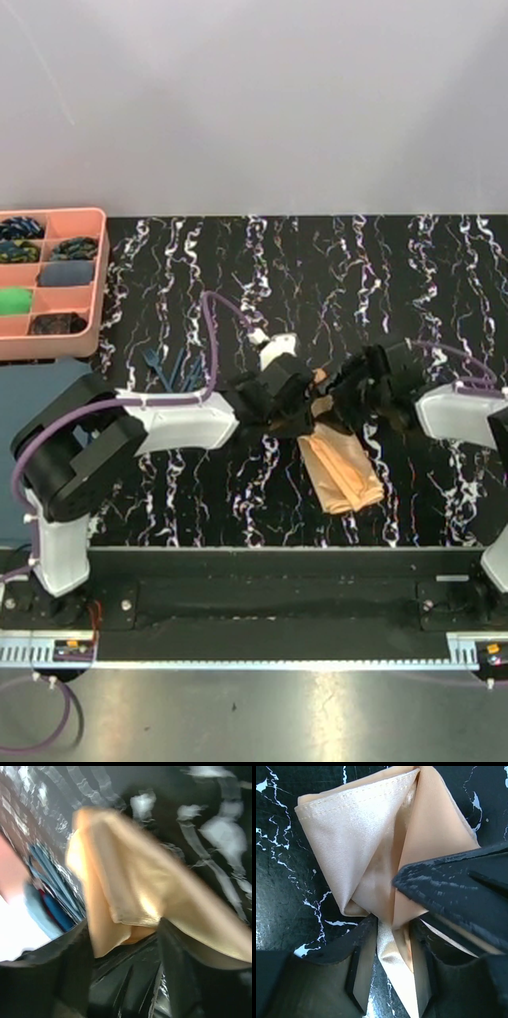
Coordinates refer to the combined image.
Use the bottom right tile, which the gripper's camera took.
distance from camera to point column 356, row 921: 14.9 centimetres
distance from camera to the pointed napkin at pixel column 368, row 844: 12.1 centimetres
distance from camera to point column 475, row 828: 16.6 centimetres
distance from camera to point column 297, row 846: 12.8 centimetres
distance from camera to point column 259, row 862: 12.3 centimetres
